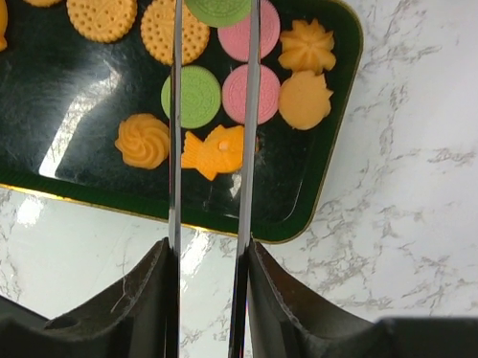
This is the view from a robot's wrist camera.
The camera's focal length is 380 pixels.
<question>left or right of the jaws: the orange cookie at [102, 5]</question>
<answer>Left</answer>
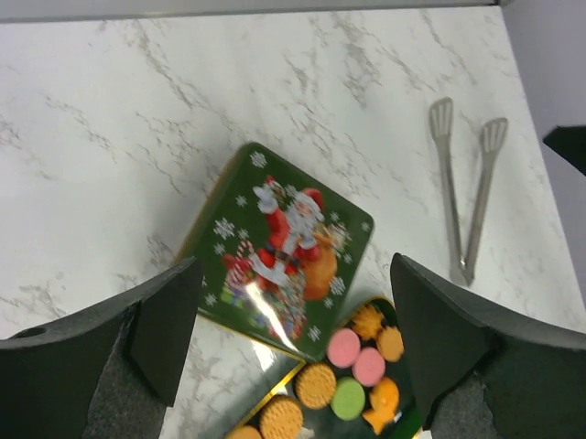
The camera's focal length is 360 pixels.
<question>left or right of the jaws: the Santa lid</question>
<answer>Right</answer>
